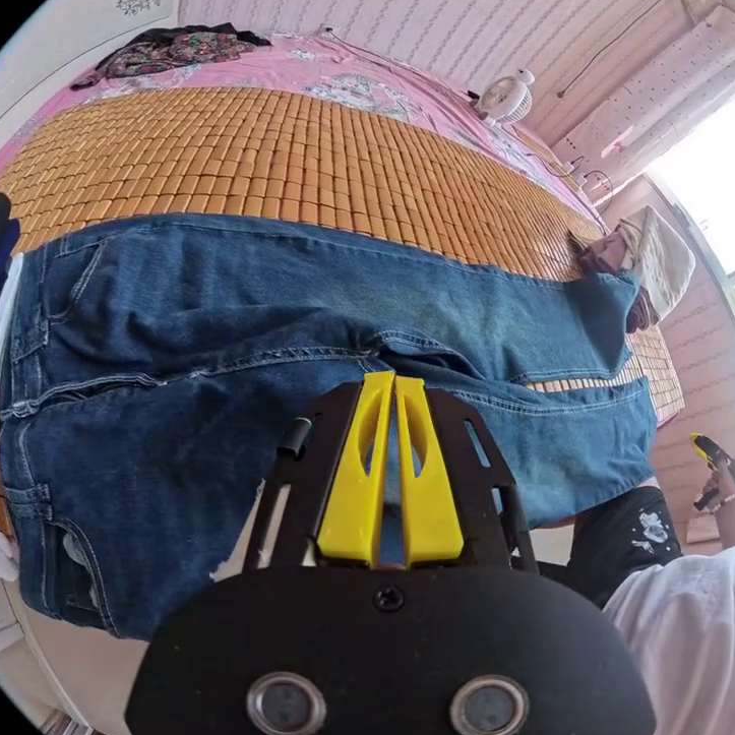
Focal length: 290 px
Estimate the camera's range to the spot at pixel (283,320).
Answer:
about 233 millimeters
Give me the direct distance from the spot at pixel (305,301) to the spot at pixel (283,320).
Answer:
about 58 millimeters
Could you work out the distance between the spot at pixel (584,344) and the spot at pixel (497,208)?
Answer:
about 356 millimeters
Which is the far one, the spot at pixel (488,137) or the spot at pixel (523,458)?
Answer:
the spot at pixel (488,137)
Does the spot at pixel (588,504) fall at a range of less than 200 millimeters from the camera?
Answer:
no
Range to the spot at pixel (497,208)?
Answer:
about 548 millimeters
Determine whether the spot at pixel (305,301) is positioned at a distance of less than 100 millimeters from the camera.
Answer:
no
